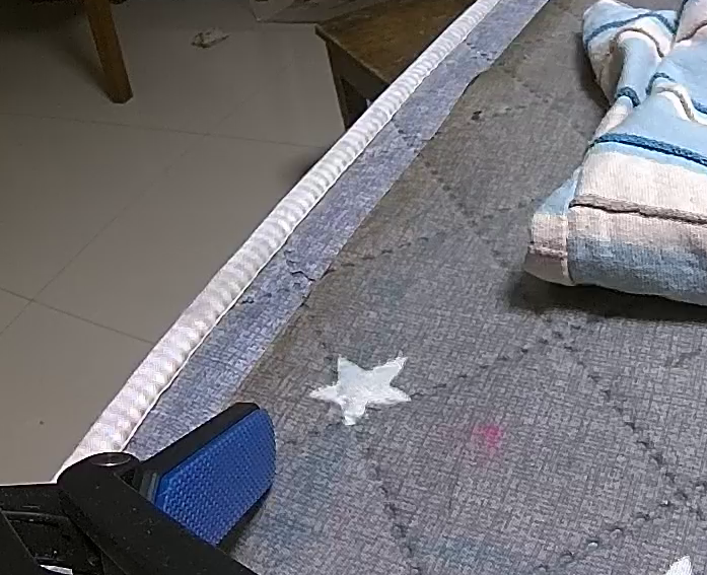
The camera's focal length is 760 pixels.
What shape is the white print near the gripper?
A five-pointed star

Who's farther from the camera here, the point at (462, 279) or the point at (280, 502)?
The point at (462, 279) is the farther one.

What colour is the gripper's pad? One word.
Blue

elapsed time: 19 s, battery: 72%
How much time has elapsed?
19 s

please estimate depth for the point at (623, 519)
About 14.8 cm.

Could you figure out which of the grey star-print table at (514, 283) and the point at (316, 559) is farther away?
The grey star-print table at (514, 283) is the farther one.

Which of these two is further from the camera: the point at (49, 29), the point at (591, 258)?
the point at (49, 29)

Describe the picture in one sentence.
A black gripper with a blue pad is over a grey quilted surface with a white star print, with a folded striped cloth at the right and a tiled floor beyond.

